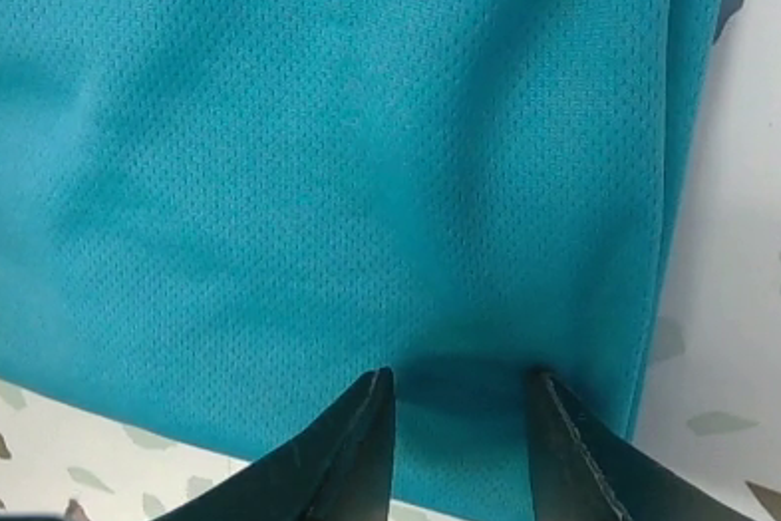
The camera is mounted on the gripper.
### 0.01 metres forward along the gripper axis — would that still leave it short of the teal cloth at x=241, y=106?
Yes.

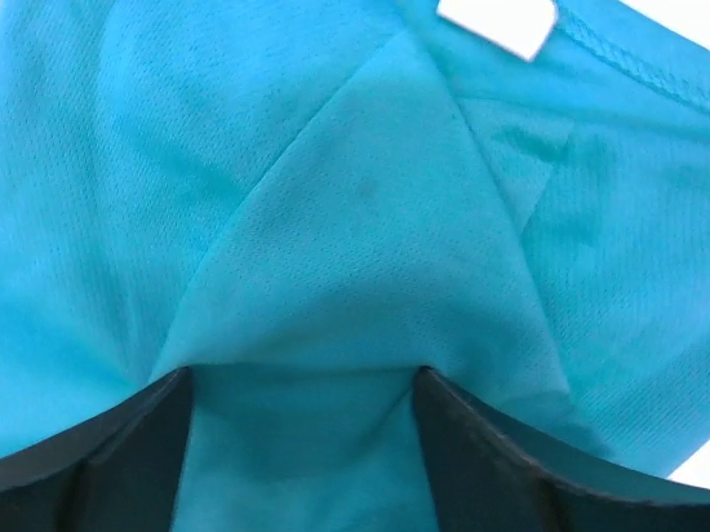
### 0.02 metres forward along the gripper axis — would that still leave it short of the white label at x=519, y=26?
Yes.

